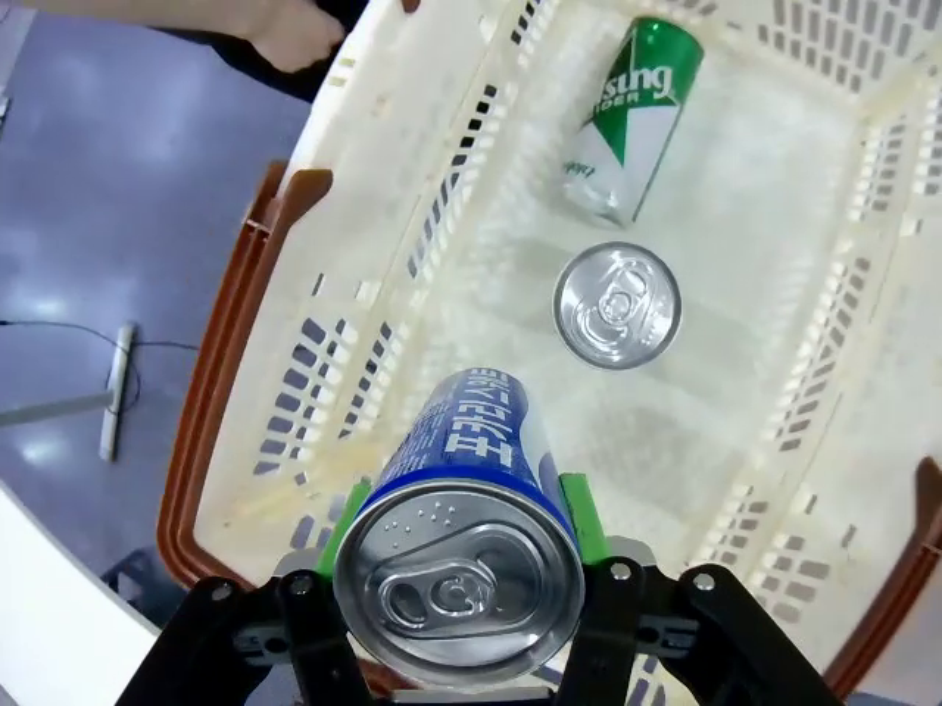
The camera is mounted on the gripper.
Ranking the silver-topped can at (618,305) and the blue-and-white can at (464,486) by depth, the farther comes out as the silver-topped can.
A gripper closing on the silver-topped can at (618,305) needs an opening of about 51mm.
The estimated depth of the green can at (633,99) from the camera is 266mm.
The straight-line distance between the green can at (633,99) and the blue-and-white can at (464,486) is 257mm.
